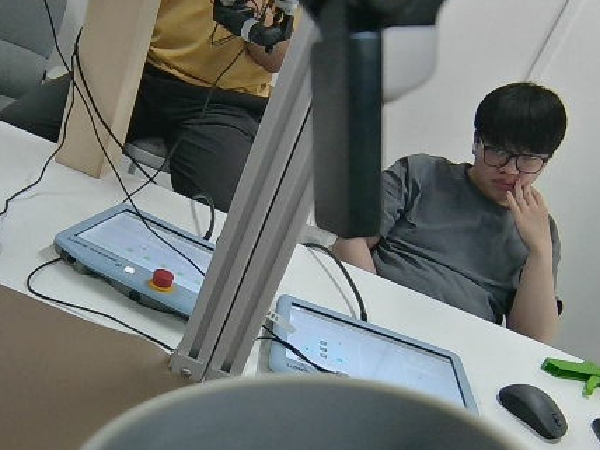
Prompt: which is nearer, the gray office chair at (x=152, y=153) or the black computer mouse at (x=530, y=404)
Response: The black computer mouse

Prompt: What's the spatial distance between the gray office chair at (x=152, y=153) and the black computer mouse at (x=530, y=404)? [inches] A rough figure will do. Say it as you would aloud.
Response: Forty-one inches

